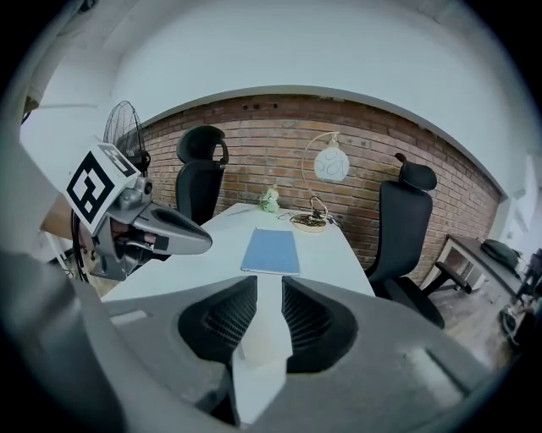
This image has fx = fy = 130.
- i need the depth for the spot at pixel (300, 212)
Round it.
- 29 in
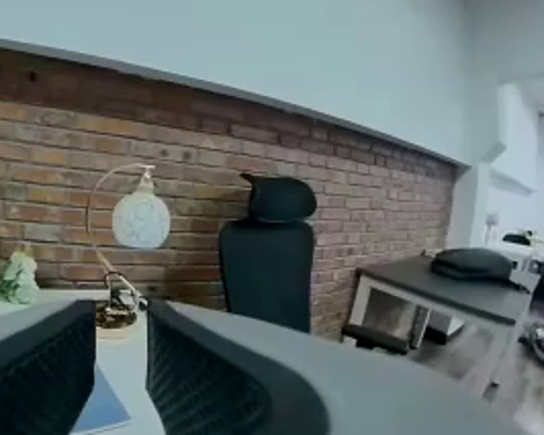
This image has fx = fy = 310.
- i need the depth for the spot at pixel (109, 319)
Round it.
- 26 in
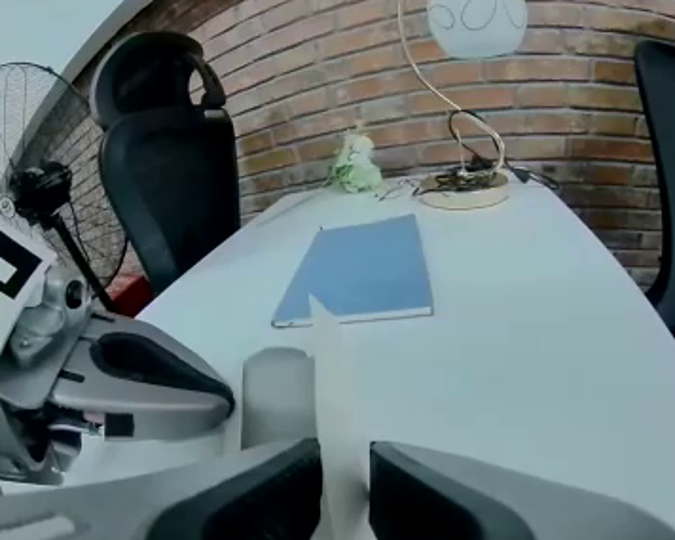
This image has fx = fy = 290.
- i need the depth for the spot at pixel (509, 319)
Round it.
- 8 in
